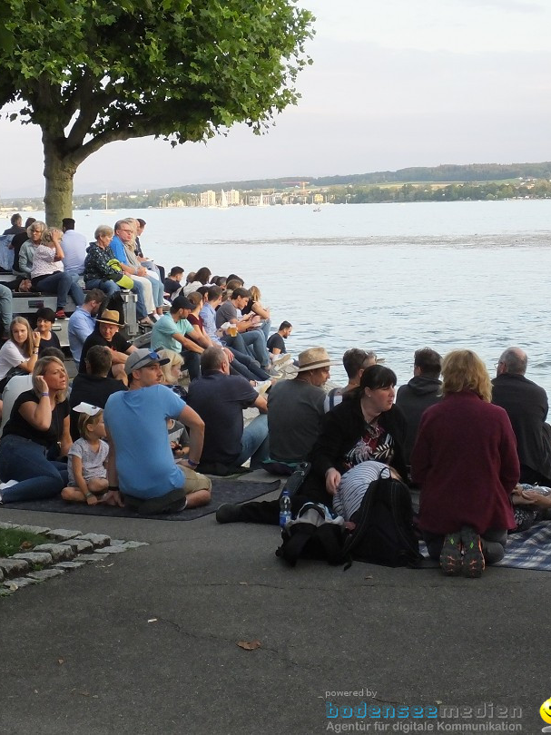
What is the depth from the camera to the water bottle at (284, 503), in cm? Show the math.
Opposite edges: (285, 484), (284, 526)
Actual span parallel to the image plane ≈ 29.7 cm
Span in the image = √((285 − 284)² + (526 − 484)²) = 42 px
Focal length ≈ 1200 px
Depth = focal length × actual span ÷ span in the image = 1200 × 29.7 ÷ 42 = 848.6 cm
